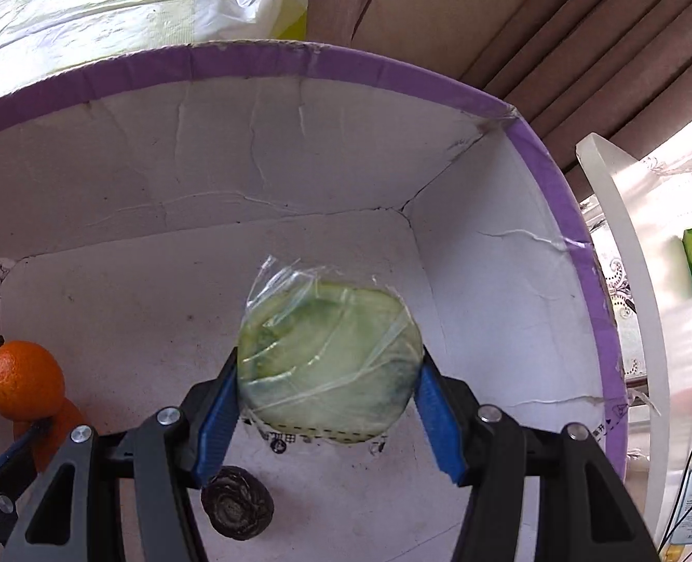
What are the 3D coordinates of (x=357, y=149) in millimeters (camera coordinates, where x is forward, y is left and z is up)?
(145, -6, 63)

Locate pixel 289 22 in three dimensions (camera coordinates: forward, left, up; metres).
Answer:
(0.247, 0.055, 0.267)

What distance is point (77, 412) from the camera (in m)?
0.107

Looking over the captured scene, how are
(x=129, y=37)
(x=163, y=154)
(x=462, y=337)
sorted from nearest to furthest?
(x=129, y=37) → (x=163, y=154) → (x=462, y=337)

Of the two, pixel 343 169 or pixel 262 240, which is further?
pixel 262 240

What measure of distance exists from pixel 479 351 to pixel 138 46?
0.747ft

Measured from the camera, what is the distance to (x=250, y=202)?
0.166m

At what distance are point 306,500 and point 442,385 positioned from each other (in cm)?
11.8

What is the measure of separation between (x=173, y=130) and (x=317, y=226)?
111 mm

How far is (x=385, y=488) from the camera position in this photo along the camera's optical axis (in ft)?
0.537

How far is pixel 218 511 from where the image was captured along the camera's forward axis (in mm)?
114

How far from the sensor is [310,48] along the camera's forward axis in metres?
0.087

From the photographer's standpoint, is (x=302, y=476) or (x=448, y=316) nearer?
(x=302, y=476)

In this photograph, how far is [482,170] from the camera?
0.155m

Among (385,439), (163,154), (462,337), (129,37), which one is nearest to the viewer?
(129,37)

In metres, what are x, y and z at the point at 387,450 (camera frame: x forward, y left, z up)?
(0.171, -0.025, -0.101)

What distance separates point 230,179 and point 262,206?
0.034m

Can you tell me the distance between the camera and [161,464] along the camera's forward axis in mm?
55

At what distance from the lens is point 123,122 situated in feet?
0.271

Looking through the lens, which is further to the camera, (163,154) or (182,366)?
(182,366)

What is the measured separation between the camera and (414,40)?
46.0 centimetres

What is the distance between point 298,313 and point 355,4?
408 mm

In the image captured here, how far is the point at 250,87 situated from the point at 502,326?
17.3 centimetres
